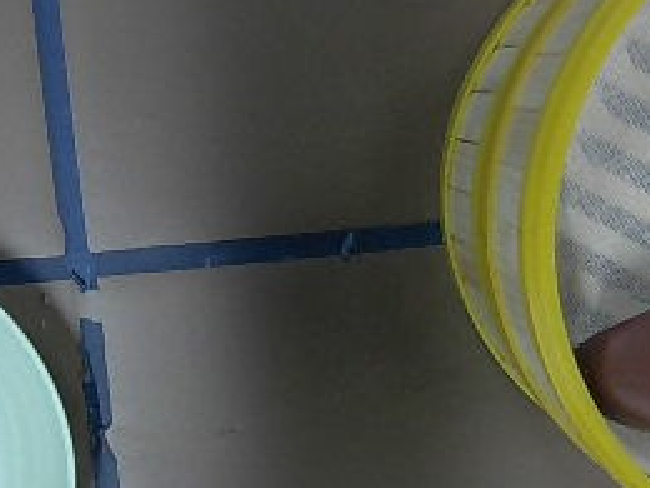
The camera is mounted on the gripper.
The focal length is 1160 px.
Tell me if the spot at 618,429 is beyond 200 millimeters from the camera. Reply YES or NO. YES
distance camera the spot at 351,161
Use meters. Roughly 0.456 meters.
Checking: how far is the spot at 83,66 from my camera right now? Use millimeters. It's roughly 441 millimeters from the lens.
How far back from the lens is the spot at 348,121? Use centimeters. Looks like 45.4 centimeters.
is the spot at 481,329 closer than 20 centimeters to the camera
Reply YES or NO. NO
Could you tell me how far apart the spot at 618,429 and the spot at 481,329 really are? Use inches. Roughly 3.2 inches in a straight line.
